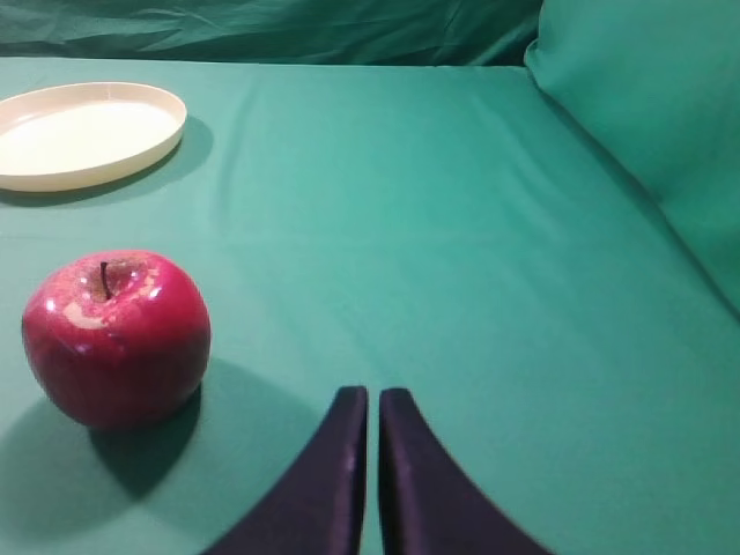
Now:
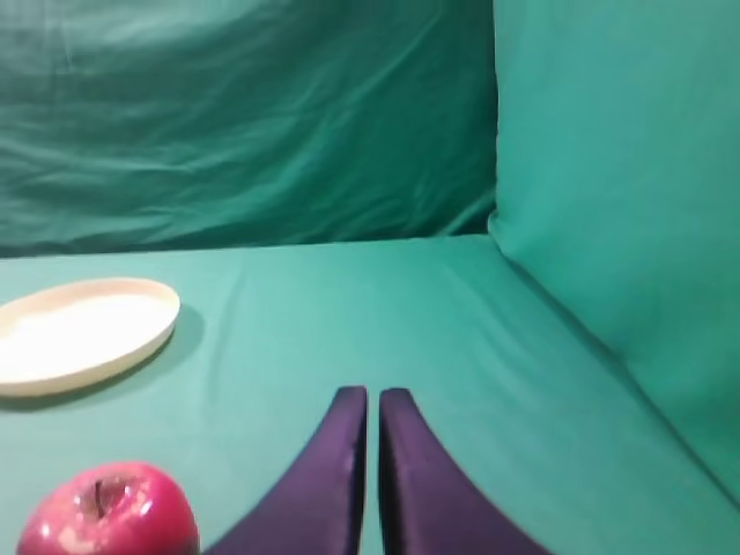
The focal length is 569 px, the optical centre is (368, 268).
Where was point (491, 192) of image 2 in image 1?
[534, 19]
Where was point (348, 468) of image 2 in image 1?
on the gripper
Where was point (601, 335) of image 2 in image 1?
[640, 175]
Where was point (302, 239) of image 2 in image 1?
[319, 60]
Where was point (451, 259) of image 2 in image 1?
[482, 91]
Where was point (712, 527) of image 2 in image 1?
[732, 363]
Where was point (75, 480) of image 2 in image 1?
[80, 262]
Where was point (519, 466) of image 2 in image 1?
[538, 294]
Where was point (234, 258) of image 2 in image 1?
[245, 73]
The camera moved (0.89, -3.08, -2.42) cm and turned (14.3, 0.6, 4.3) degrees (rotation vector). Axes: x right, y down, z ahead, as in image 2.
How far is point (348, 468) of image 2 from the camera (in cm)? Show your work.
Match in image 1: it moves with the camera, so can't triangulate
Estimated depth: about 8.5 cm
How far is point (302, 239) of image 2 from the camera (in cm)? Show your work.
Match in image 1: (319, 60)
Lens distortion: small
Without the rotation = (319, 60) rotated by (-14.3, -0.6, -4.3) degrees = (306, 214)
Parallax in y = 214 - 239 = -25 px
Pixels from centre = 214 - 268 = -54 px
Depth = (focal length * move down - pixels from centre * move ahead) / parallax = (569 * (-3.08) - (-54) * (-2.42)) / (-25) = (-1752.52 - 130.68) / (-25) = -1883.2 / (-25) = 75.3 cm
